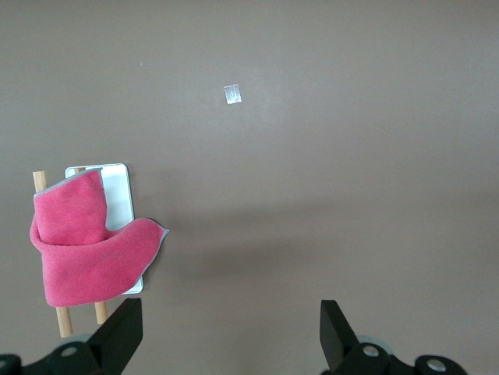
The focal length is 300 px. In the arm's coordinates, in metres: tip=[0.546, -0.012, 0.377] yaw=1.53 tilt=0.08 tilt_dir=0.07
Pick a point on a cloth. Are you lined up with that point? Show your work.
Cloth: at (77, 242)
Where the gripper would land: (244, 189)
Offset right in the image: about -0.241 m
Offset up in the image: about -0.053 m
Image right, in the arm's axes = (cos(yaw), sin(yaw)) = (cos(1.53), sin(1.53)) = (0.041, 0.999)
Image up, in the arm's axes = (-sin(yaw), cos(yaw)) = (-0.999, 0.041)
Move = offset right * image right + offset up * image up = -0.241 * (0.041, 0.999) + (-0.053) * (-0.999, 0.041) = (0.043, -0.243) m
Goal = tip + move = (0.546, -0.012) + (0.043, -0.243) = (0.589, -0.255) m
Distance to move = sqrt(0.043^2 + (-0.243)^2) = 0.247 m
Lined up (within 0.02 m)? 0.247 >= 0.02, so no
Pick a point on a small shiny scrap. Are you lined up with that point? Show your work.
Small shiny scrap: at (231, 94)
Where the gripper would land: (244, 189)
Offset right in the image: about -0.017 m
Offset up in the image: about 0.166 m
Image right, in the arm's axes = (cos(yaw), sin(yaw)) = (cos(1.53), sin(1.53)) = (0.041, 0.999)
Image up, in the arm's axes = (-sin(yaw), cos(yaw)) = (-0.999, 0.041)
Move = offset right * image right + offset up * image up = -0.017 * (0.041, 0.999) + 0.166 * (-0.999, 0.041) = (-0.167, -0.010) m
Goal = tip + move = (0.546, -0.012) + (-0.167, -0.010) = (0.379, -0.022) m
Distance to move = sqrt((-0.167)^2 + (-0.010)^2) = 0.167 m
Lined up (within 0.02 m)? 0.167 >= 0.02, so no
